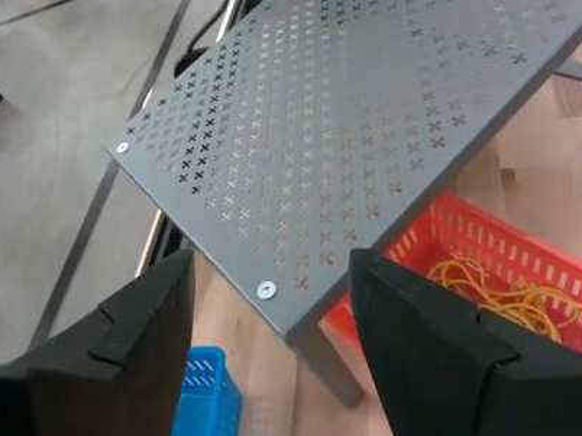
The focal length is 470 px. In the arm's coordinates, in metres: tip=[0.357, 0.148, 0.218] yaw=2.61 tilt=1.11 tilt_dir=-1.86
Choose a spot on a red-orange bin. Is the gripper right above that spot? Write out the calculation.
Red-orange bin: pixel (517, 281)
Going straight down, the gripper lands at: (369, 381)
Error right in the picture ≈ 0.077 m
Error up in the picture ≈ 0.081 m
Picture right, in the arm's axes = (cos(yaw), sin(yaw)) = (cos(2.61), sin(2.61)) = (-0.862, 0.507)
Picture up, in the arm's axes = (-sin(yaw), cos(yaw)) = (-0.507, -0.862)
Move = error right × picture right + error up × picture up = 0.077 × (-0.862, 0.507) + 0.081 × (-0.507, -0.862) = (-0.107, -0.031) m
Target = tip + move = (0.357, 0.148) + (-0.107, -0.031) = (0.250, 0.117) m
Distance to move = √((-0.107)² + (-0.031)²) = 0.111 m
Lined up (within 0.02 m)? 0.111 ≥ 0.02, so no
